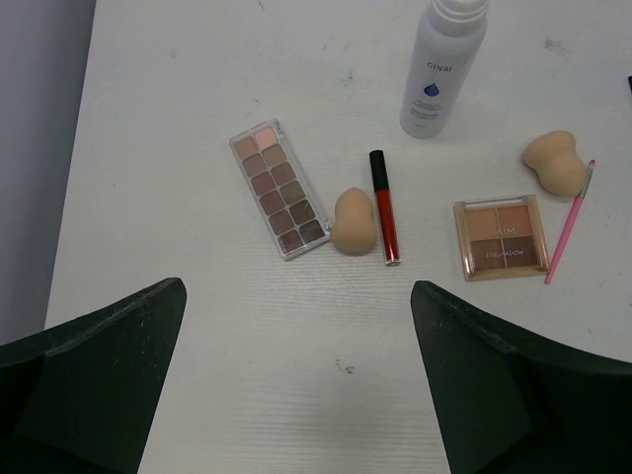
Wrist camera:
**If a tape measure were stretched from the red lip tube to the long eyeshadow palette, which way would it unroll in the image, right or left?**
left

**Between the long eyeshadow palette and the red lip tube, which would max() with key set to pixel x return, the long eyeshadow palette or the red lip tube?**
the red lip tube

